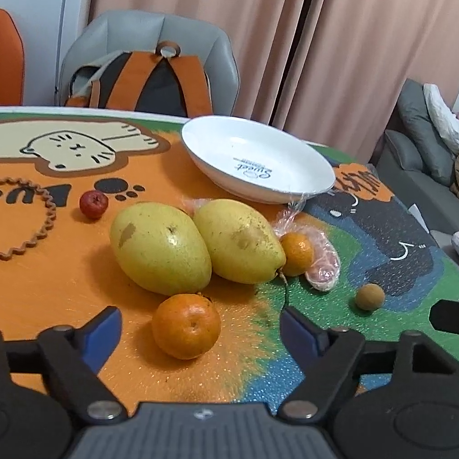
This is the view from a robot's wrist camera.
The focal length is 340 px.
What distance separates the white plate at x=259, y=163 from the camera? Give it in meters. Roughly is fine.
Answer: 0.46 m
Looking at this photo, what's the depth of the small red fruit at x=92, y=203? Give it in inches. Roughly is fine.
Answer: 11 in
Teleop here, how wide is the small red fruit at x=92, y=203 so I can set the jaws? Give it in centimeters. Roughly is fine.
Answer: 3 cm
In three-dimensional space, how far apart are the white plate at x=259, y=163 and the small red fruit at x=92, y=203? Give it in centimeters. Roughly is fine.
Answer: 26 cm
